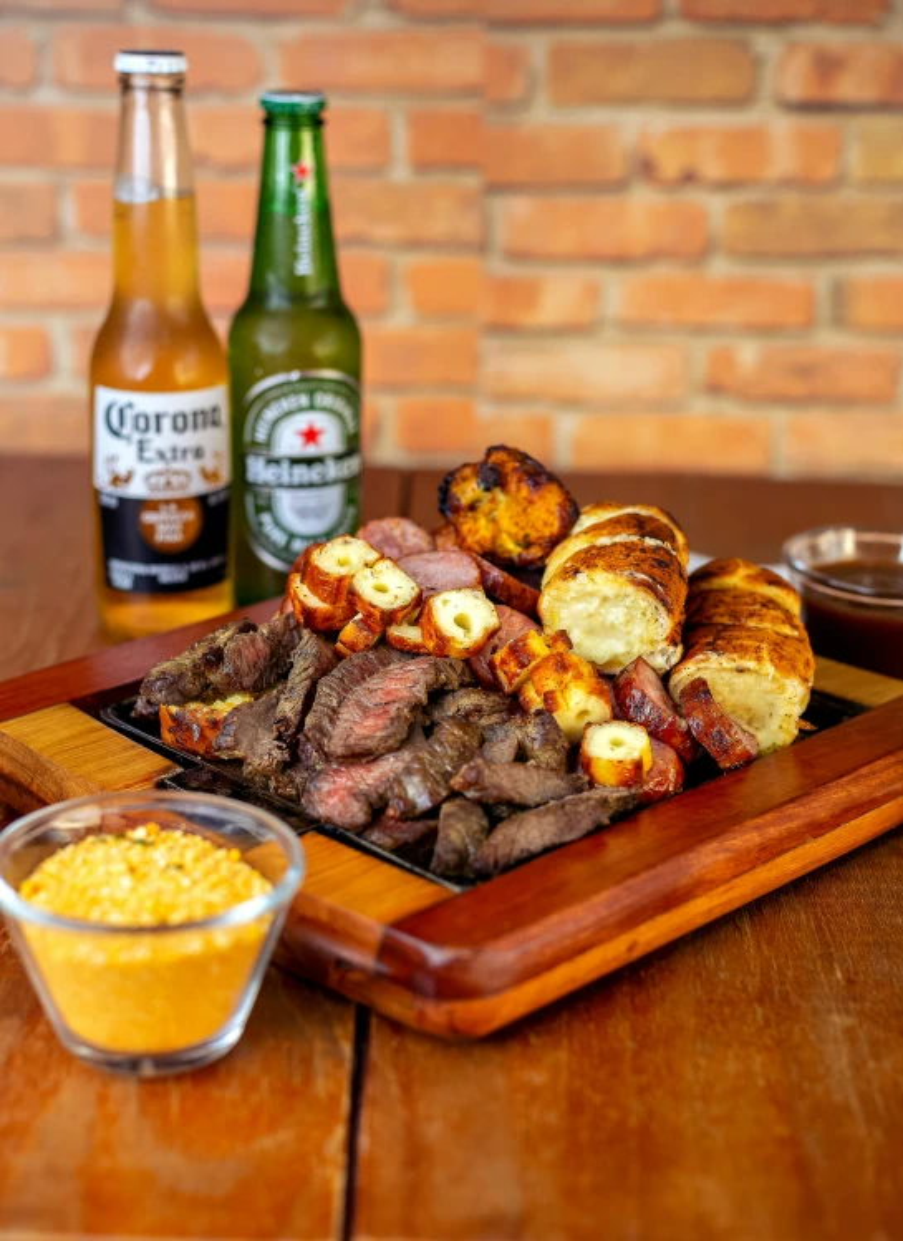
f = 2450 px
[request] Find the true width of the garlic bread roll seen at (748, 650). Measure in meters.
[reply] Probably around 0.050 meters.
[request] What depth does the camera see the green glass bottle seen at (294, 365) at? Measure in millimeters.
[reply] Approximately 1068 millimeters.
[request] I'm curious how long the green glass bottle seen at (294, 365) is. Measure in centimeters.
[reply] I'd guess 21.7 centimeters.
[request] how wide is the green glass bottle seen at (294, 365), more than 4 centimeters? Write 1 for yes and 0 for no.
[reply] 1
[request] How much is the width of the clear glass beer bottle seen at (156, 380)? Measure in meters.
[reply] Around 0.056 meters, I'd say.
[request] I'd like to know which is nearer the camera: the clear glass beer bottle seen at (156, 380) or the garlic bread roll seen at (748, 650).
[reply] The nearer one is the garlic bread roll.
